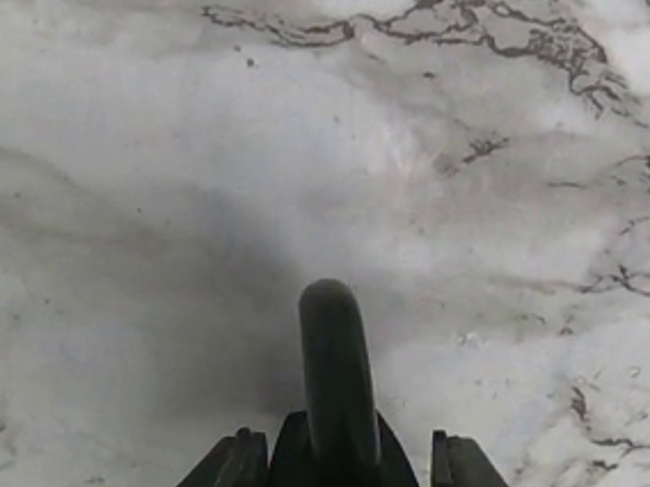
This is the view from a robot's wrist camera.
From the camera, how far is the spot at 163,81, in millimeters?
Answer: That's 131 millimeters.
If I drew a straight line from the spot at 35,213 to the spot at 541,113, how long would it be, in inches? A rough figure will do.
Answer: Roughly 3 inches.
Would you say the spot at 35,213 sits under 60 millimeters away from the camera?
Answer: No.
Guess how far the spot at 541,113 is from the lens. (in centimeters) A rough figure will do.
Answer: It's about 15 centimeters away.
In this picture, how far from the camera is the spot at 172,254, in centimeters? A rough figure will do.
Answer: Approximately 14 centimeters.
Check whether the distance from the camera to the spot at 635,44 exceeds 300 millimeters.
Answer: No.
